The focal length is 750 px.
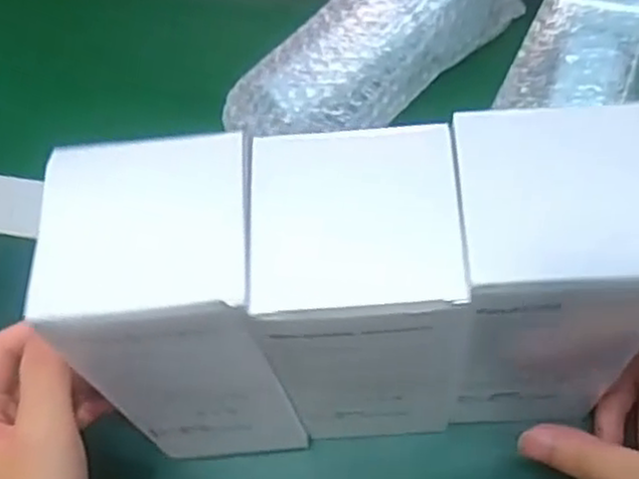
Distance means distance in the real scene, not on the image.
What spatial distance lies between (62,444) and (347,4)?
301 mm

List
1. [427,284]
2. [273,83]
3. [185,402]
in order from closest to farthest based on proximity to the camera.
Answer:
[427,284] → [185,402] → [273,83]

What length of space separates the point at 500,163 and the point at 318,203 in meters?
0.06

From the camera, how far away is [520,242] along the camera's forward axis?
24.5 centimetres

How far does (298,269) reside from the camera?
0.820 feet

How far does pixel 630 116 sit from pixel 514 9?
259 mm

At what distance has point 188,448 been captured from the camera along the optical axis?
36.8 centimetres

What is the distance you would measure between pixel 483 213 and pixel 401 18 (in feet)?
0.75

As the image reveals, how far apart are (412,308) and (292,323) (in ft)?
0.13

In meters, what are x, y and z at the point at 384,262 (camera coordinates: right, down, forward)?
(0.022, 0.008, 0.248)

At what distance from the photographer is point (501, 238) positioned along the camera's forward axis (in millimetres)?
246

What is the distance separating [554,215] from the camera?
24.8cm

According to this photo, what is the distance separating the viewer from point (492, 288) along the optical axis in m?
0.24

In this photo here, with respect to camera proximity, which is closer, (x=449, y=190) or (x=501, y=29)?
(x=449, y=190)

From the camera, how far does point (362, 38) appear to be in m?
0.44

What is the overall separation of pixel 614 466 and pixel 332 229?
0.17 meters

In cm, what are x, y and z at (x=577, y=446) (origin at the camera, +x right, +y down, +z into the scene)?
(11.2, 9.0, 31.8)

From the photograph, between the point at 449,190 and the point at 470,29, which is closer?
the point at 449,190

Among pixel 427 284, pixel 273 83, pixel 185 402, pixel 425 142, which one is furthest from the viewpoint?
pixel 273 83

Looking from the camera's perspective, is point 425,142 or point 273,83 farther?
point 273,83

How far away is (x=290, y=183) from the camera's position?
263 millimetres

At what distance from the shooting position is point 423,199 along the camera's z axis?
25.6 centimetres

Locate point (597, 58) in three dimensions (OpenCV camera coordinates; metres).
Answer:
(0.154, -0.100, 0.412)
